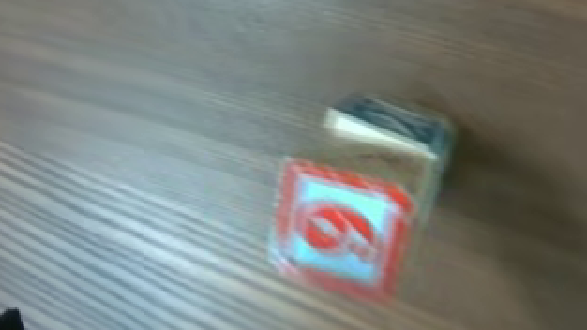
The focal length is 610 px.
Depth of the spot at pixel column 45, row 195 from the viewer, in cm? The camera is 29.2 centimeters from the spot at pixel column 45, row 195.
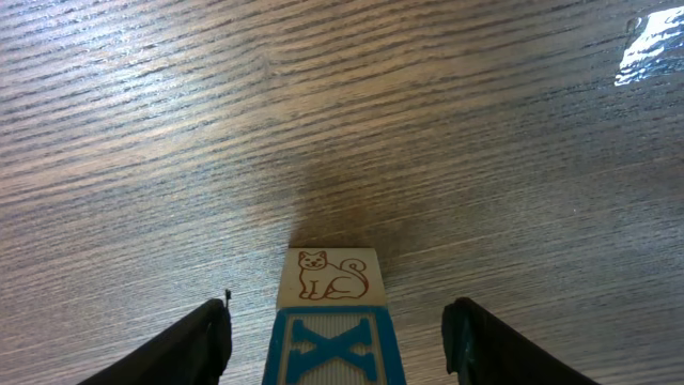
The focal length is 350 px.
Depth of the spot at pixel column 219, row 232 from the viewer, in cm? The camera is 11.8 centimeters from the spot at pixel column 219, row 232.
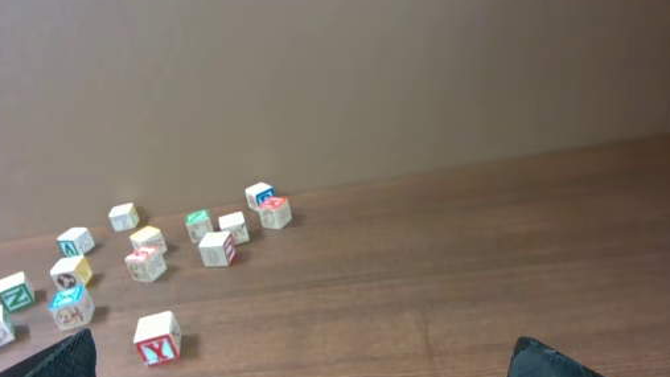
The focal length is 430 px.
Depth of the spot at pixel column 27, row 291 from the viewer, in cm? The camera is 46.7 centimeters from the spot at pixel column 27, row 291.
